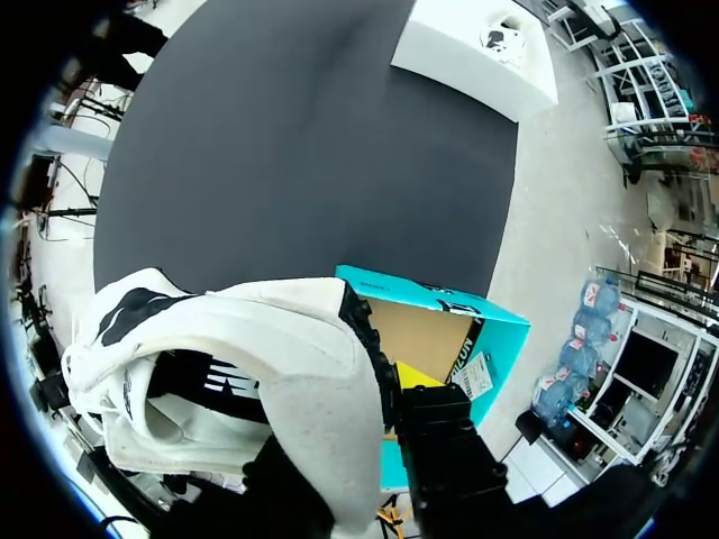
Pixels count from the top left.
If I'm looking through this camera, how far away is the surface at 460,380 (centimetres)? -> Looks like 42 cm.
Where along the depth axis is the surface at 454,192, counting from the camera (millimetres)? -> The surface at 454,192 sits about 394 mm away.
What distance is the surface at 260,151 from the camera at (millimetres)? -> It's roughly 324 mm from the lens.
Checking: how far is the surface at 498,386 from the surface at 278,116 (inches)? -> Best guess: 23 in.
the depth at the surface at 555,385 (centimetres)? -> I'd estimate 148 cm.
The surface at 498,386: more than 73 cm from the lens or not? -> No.
